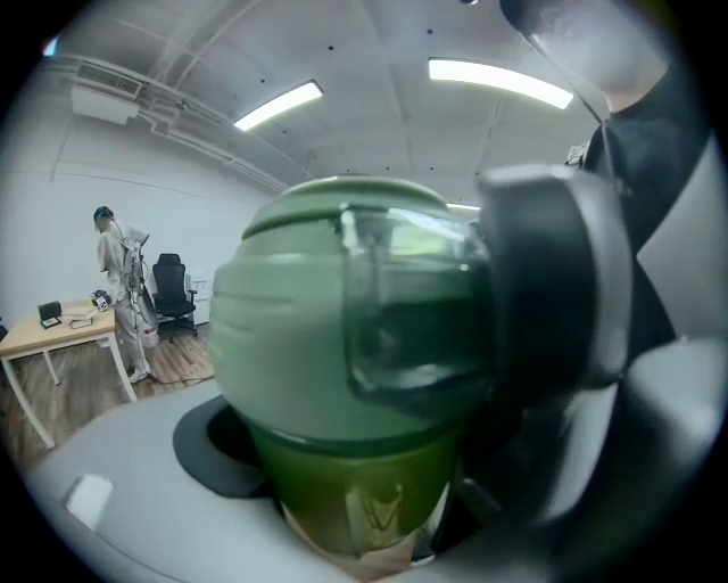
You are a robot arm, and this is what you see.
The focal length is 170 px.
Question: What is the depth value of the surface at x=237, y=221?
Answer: About 2.9 m

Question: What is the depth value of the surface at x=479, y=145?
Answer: About 2.2 m

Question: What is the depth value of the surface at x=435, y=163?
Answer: About 3.2 m

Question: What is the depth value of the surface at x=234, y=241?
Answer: About 2.9 m

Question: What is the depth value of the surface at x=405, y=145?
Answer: About 2.8 m

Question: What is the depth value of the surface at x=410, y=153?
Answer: About 3.0 m

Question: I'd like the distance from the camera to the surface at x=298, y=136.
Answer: About 2.6 m

